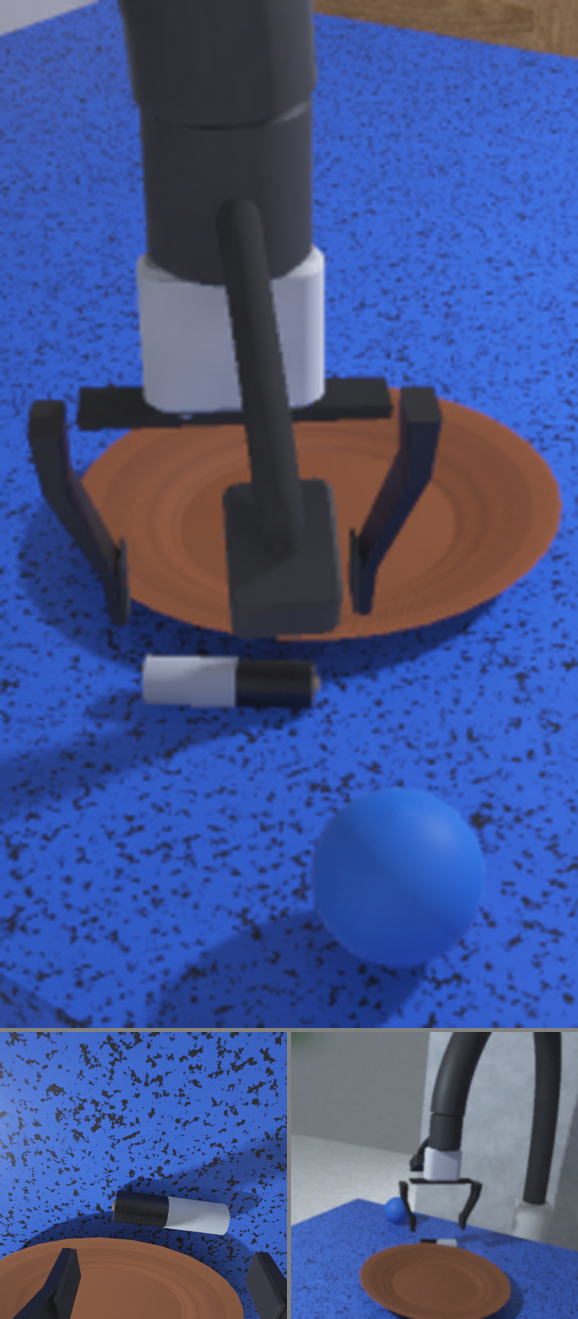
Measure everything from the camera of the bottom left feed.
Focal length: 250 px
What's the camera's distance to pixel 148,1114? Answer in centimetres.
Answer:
12.3 centimetres.
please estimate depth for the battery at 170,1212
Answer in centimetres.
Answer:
13.5 centimetres.
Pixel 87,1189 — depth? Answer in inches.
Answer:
5.8 inches.
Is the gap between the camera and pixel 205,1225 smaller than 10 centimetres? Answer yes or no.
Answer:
No.
